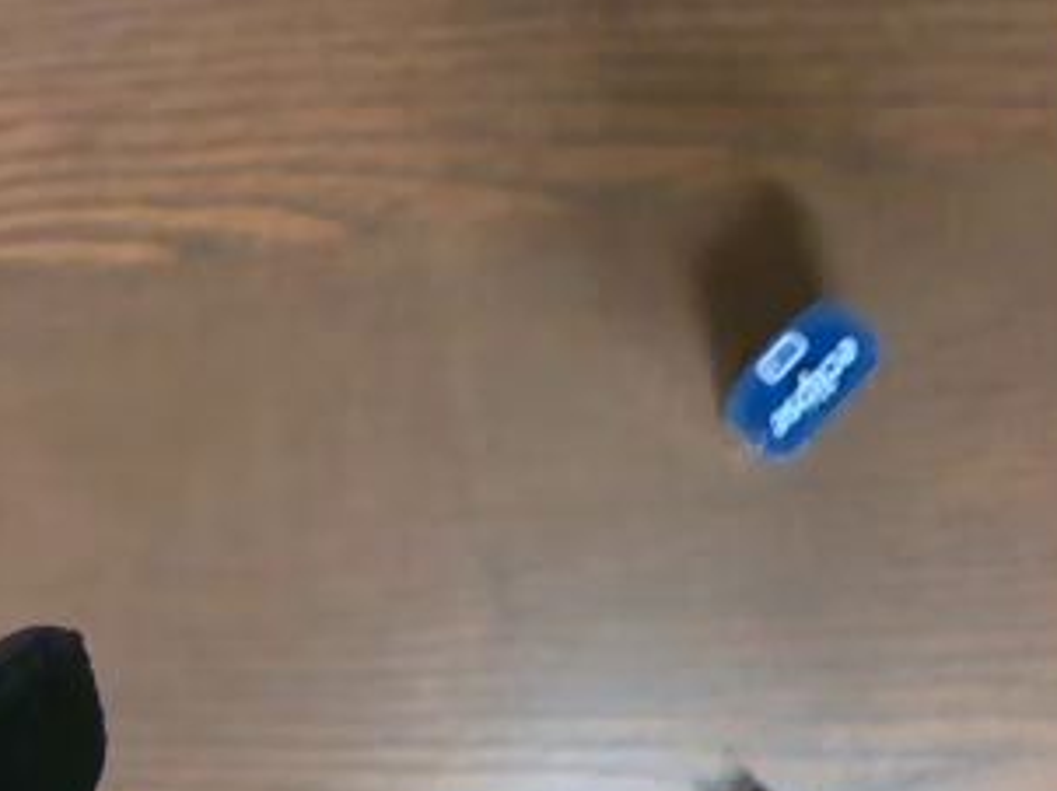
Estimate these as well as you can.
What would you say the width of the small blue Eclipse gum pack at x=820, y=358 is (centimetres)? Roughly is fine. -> The width of the small blue Eclipse gum pack at x=820, y=358 is 2cm.
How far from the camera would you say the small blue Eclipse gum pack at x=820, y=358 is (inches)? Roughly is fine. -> The z-distance from the camera to the small blue Eclipse gum pack at x=820, y=358 is 11in.
